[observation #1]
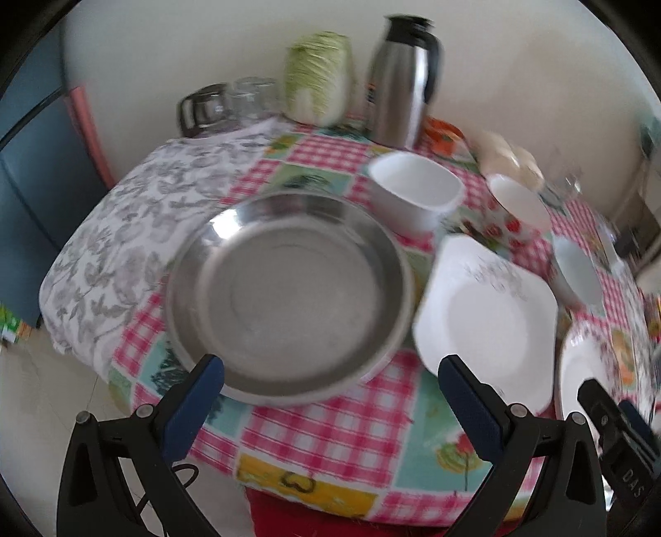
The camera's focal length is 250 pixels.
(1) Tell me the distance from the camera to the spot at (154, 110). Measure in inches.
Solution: ~24.2 inches
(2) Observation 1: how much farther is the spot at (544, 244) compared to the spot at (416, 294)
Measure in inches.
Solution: ~1.9 inches
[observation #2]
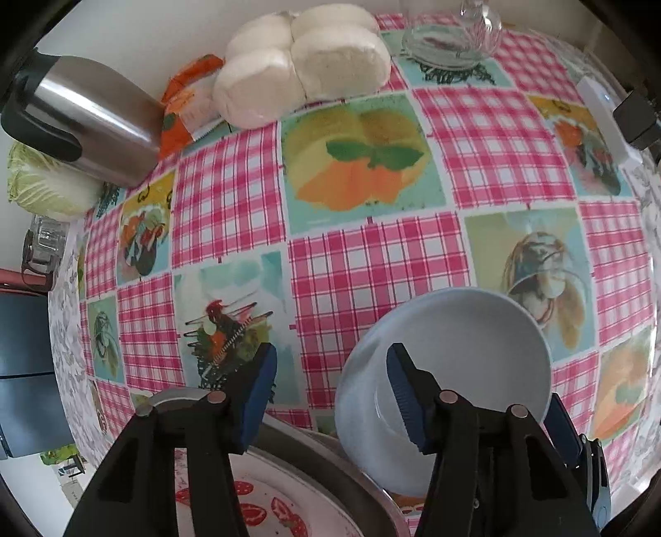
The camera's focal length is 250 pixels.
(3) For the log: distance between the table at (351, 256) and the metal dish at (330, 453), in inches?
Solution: ~4.8 inches
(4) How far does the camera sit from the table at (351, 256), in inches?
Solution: ~6.7 inches
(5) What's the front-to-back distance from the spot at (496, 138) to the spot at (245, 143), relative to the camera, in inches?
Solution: ~2.1 inches
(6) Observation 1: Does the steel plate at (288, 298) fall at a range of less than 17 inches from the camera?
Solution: yes
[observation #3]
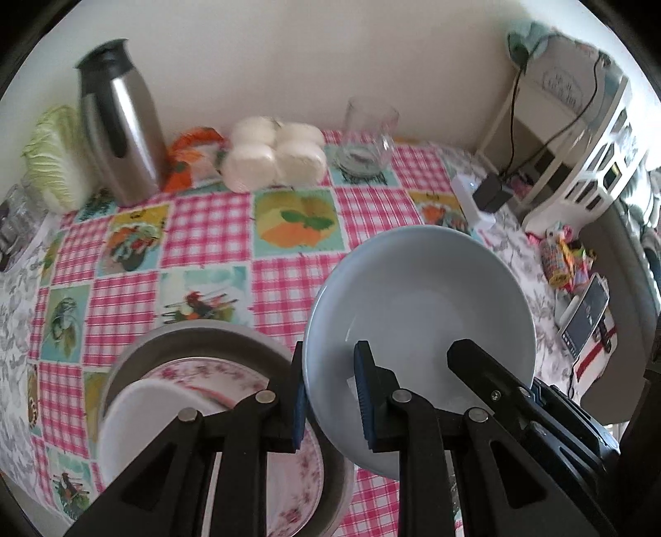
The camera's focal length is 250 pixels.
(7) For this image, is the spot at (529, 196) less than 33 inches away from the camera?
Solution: yes
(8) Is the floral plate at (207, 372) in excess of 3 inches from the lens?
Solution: yes
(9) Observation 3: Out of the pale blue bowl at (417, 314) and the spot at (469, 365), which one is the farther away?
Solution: the pale blue bowl at (417, 314)
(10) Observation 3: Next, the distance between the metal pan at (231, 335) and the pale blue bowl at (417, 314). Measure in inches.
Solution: ~6.0 inches
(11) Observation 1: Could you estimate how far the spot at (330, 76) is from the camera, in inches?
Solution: ~13.8 inches
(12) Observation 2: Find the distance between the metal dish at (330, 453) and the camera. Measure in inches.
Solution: ~4.1 inches
